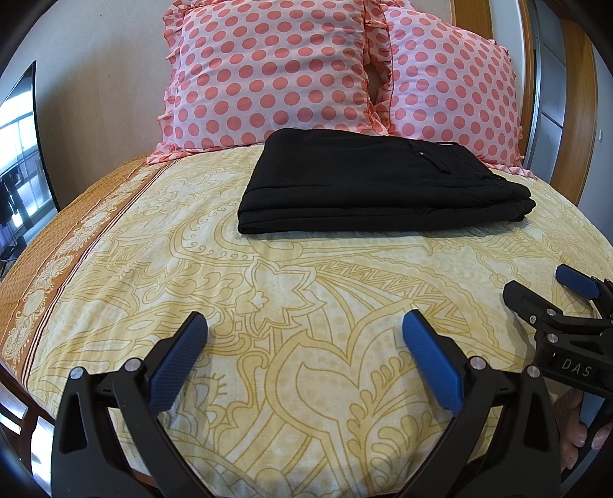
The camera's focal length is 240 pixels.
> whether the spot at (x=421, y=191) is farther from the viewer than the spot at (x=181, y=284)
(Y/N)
Y
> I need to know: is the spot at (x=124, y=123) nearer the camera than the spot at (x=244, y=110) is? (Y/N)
N
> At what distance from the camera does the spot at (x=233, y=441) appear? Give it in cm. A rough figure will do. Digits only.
7
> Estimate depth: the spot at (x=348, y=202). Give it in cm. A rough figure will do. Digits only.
18
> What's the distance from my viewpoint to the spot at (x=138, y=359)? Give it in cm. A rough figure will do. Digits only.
7
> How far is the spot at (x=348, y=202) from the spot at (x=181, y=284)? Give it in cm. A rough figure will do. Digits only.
14
